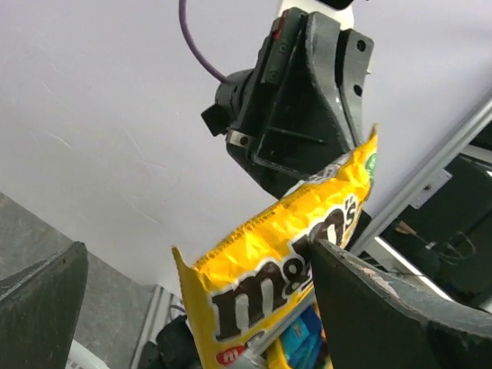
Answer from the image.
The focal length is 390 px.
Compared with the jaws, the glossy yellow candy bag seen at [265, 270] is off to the right.
